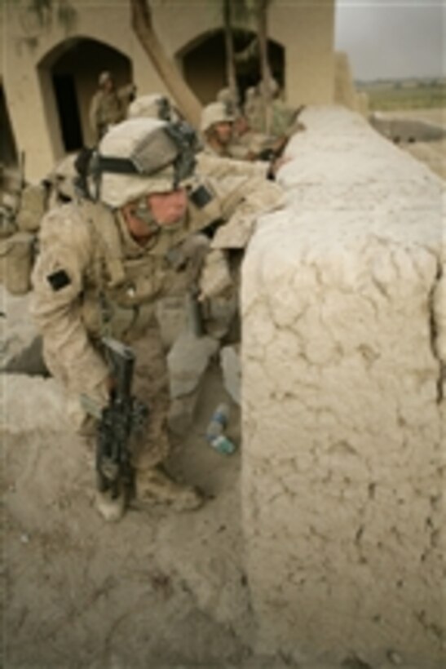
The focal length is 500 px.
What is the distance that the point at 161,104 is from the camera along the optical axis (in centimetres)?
339

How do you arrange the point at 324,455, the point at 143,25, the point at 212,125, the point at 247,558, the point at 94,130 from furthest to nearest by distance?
the point at 94,130 → the point at 143,25 → the point at 212,125 → the point at 247,558 → the point at 324,455

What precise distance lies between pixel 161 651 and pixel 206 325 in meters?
2.26

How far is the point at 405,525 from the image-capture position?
1143 millimetres

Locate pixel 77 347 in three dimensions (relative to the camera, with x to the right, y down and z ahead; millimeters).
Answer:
(-524, 46, 1819)

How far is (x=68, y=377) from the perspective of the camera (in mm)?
1896

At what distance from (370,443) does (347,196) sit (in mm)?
635

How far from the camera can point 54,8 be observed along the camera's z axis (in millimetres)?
8055

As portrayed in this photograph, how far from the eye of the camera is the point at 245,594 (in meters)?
1.74

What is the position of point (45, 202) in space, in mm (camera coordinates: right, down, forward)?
(-898, -665, 2545)

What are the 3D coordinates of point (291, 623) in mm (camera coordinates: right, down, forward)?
(191, 805, 1402)

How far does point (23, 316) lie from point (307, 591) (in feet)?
9.25

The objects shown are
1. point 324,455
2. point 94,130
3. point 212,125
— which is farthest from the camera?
point 94,130

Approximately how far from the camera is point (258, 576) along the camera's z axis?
1.39 m

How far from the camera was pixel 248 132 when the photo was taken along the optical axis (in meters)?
4.66

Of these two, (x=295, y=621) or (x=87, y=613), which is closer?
(x=295, y=621)

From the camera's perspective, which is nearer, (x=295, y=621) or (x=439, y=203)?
(x=439, y=203)

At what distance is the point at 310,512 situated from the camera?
1.22m

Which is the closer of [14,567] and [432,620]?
[432,620]

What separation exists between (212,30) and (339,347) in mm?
8344

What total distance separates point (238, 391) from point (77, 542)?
1.09m

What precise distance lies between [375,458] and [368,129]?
3292 millimetres

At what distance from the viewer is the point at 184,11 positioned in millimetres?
7801
